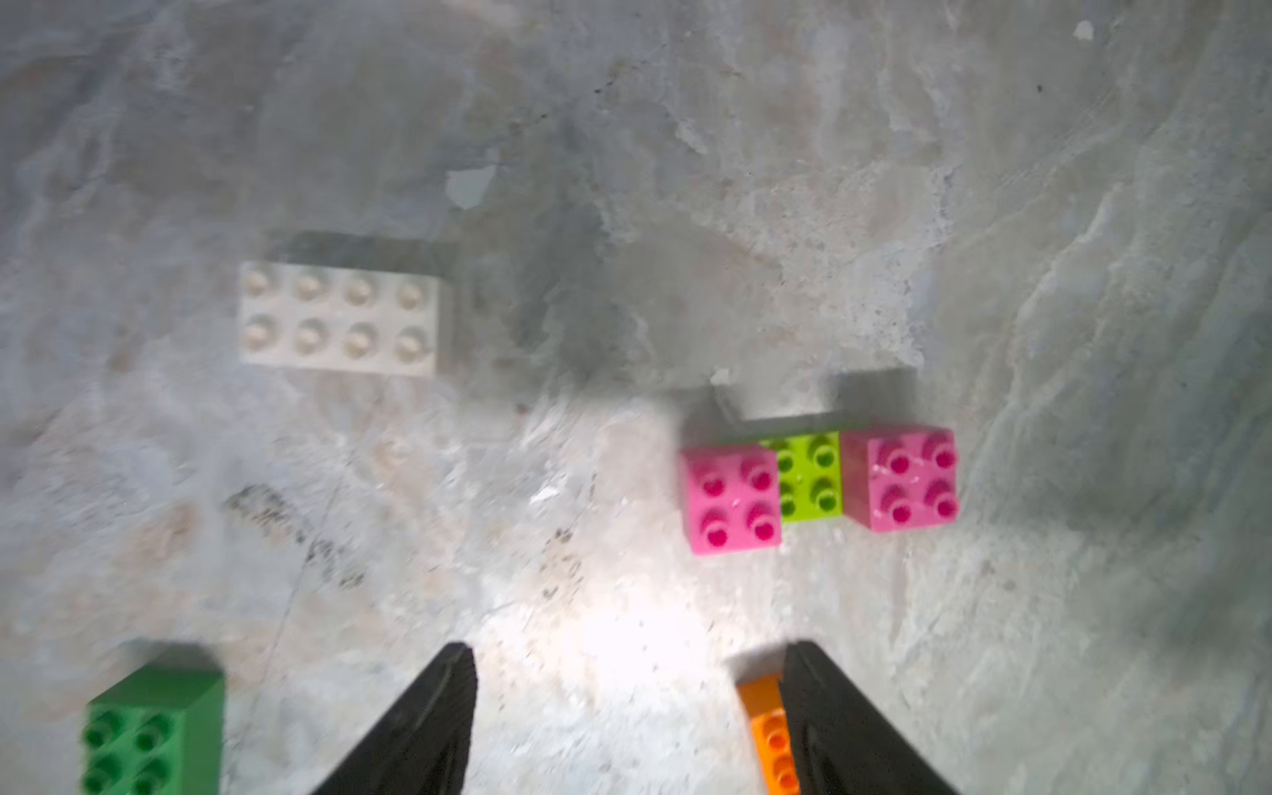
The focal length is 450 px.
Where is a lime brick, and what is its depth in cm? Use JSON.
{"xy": [811, 477], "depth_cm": 18.0}
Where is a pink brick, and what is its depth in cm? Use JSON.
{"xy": [731, 497], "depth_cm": 15.9}
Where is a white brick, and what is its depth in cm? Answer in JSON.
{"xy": [342, 320], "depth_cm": 15.4}
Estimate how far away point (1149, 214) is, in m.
0.192
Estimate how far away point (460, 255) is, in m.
0.175
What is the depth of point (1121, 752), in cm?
20.9
